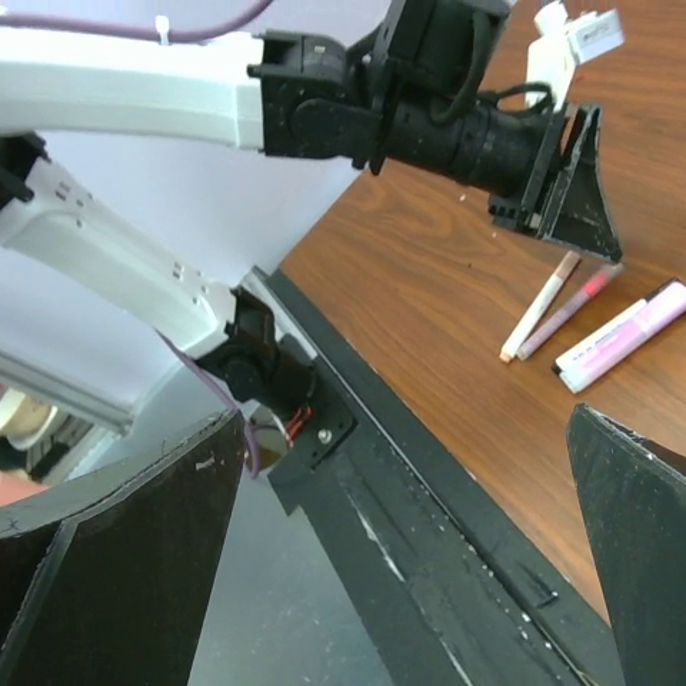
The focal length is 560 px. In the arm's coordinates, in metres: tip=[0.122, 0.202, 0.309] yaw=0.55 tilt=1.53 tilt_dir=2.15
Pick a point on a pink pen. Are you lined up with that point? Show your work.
Pink pen: pixel (669, 300)
Spot straight below the gripper: (669, 618)
Offset right in the image ≈ 0.062 m
Offset up in the image ≈ 0.216 m
Image right, in the arm's axes = (cos(yaw), sin(yaw)) = (cos(0.55), sin(0.55)) = (0.853, 0.523)
Image up, in the arm's axes = (-sin(yaw), cos(yaw)) = (-0.523, 0.853)
Move = offset right * image right + offset up * image up = 0.062 * (0.853, 0.523) + 0.216 * (-0.523, 0.853) = (-0.060, 0.217) m
Target = tip + move = (0.122, 0.202) + (-0.060, 0.217) = (0.062, 0.419) m
Distance to move = sqrt((-0.060)^2 + 0.217^2) = 0.225 m
Lined up (within 0.02 m)? 0.225 >= 0.02, so no
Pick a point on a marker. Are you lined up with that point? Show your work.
Marker: pixel (605, 275)
Spot straight below the gripper: (669, 618)
Offset right in the image ≈ 0.021 m, ignoring height (the point only appears left of the landing spot because of the viewpoint)
Offset up in the image ≈ 0.273 m
Image right, in the arm's axes = (cos(yaw), sin(yaw)) = (cos(0.55), sin(0.55)) = (0.853, 0.523)
Image up, in the arm's axes = (-sin(yaw), cos(yaw)) = (-0.523, 0.853)
Move = offset right * image right + offset up * image up = 0.021 * (0.853, 0.523) + 0.273 * (-0.523, 0.853) = (-0.125, 0.244) m
Target = tip + move = (0.122, 0.202) + (-0.125, 0.244) = (-0.003, 0.446) m
Distance to move = sqrt((-0.125)^2 + 0.244^2) = 0.274 m
Lined up (within 0.02 m)? 0.274 >= 0.02, so no
